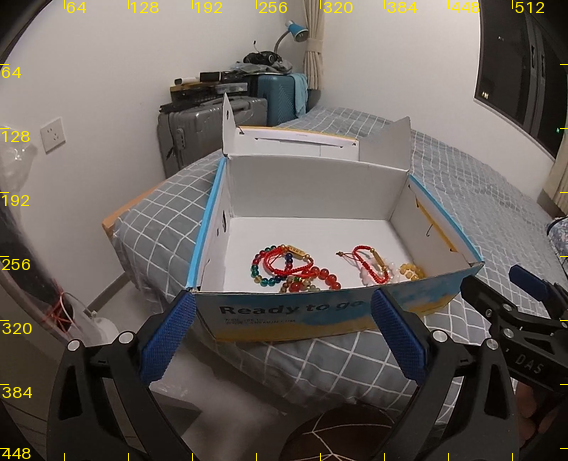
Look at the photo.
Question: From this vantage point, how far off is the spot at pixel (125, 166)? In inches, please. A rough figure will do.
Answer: 27 inches.

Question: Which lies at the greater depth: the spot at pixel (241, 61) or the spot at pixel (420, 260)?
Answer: The spot at pixel (241, 61).

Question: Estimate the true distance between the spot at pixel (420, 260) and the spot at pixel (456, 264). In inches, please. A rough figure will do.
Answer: 3 inches.

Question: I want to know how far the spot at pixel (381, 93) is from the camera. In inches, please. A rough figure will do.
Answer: 39 inches.

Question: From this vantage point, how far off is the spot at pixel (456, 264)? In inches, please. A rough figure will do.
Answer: 10 inches.

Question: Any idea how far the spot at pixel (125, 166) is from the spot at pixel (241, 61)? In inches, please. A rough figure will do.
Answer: 31 inches.

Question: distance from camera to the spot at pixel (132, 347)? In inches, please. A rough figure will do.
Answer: 2 inches.

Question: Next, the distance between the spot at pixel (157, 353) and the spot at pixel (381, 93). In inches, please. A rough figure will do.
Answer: 56 inches.

